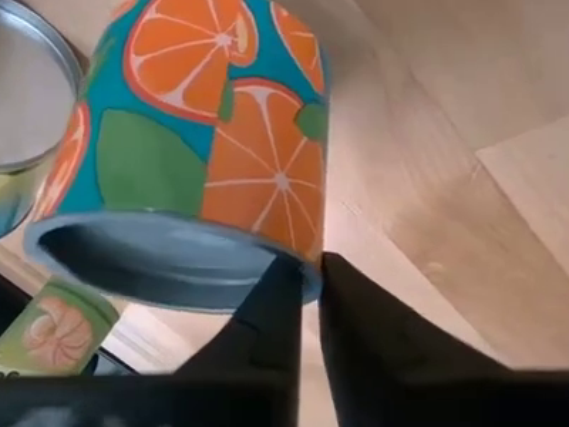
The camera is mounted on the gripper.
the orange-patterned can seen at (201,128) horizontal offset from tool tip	Left by 0.9 inches.
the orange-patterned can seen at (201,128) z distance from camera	3.3 inches.
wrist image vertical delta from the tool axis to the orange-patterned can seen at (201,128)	Up by 1.5 inches.
